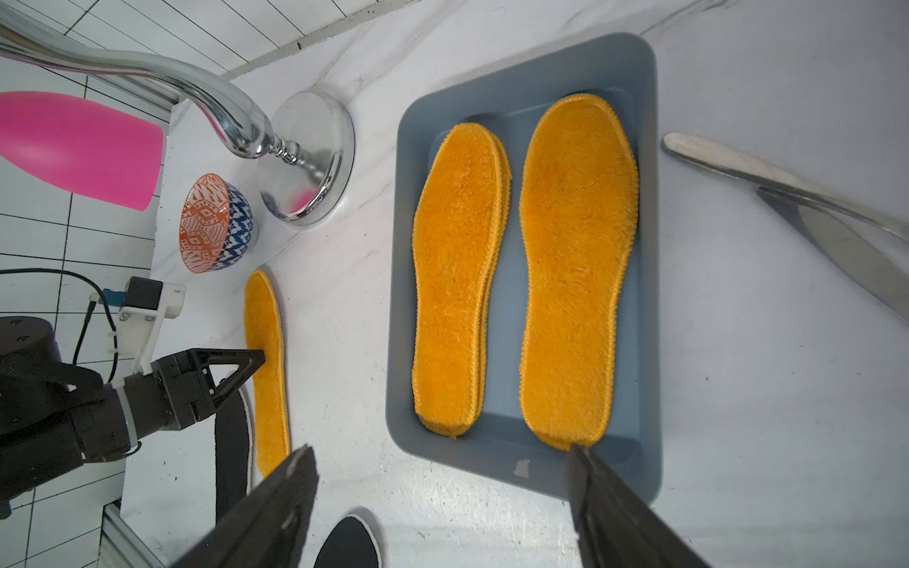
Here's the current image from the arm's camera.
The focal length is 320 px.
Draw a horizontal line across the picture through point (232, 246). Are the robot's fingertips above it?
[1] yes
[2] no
2
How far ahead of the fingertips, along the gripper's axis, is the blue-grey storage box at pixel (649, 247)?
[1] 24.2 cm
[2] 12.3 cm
2
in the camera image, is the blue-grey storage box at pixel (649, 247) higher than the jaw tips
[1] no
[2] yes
2
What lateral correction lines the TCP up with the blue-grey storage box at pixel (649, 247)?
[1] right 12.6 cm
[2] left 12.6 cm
1
